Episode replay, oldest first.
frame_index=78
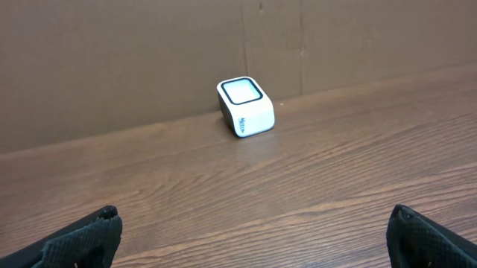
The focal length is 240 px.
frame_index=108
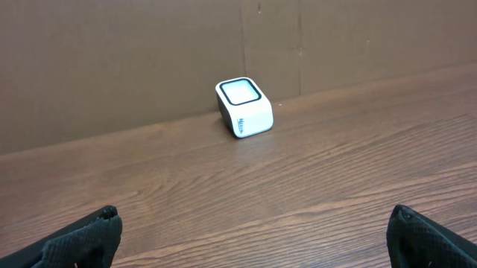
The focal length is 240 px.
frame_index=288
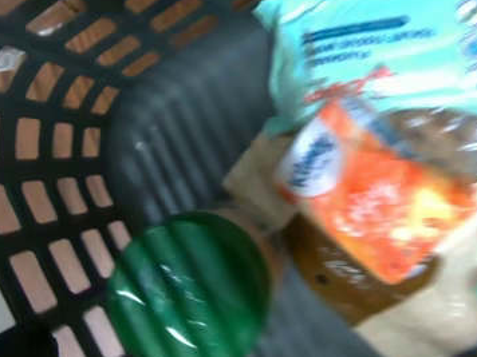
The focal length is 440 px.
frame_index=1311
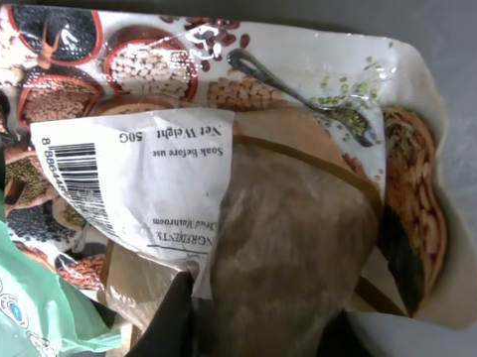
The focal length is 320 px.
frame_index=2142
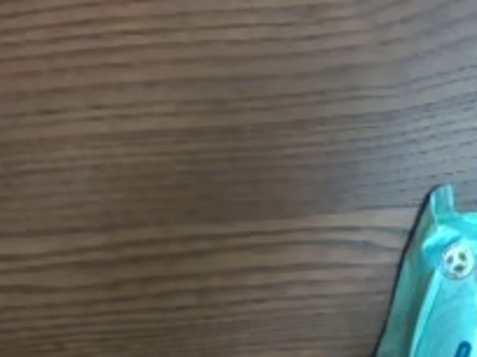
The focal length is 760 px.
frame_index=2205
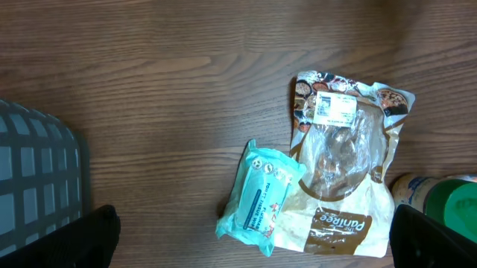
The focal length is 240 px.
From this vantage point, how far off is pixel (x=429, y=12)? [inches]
13.3
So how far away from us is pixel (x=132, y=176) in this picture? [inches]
12.3
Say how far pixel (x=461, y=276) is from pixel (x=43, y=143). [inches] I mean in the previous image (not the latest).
7.1
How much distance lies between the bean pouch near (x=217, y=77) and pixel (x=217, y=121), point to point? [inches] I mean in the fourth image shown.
0.5
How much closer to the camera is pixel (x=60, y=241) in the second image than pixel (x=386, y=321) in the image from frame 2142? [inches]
9.5
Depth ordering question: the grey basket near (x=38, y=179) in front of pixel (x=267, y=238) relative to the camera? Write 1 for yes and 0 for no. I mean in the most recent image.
1
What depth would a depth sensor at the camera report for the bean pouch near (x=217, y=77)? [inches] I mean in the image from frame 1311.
3.1
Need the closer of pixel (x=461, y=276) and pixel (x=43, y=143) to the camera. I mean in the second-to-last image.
pixel (x=461, y=276)
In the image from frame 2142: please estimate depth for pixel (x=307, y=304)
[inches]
12.5
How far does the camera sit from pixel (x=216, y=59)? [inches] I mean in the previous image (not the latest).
12.9
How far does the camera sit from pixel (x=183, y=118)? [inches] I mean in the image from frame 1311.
3.0
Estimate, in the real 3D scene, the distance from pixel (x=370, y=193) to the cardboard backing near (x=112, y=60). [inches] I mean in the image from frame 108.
22.2
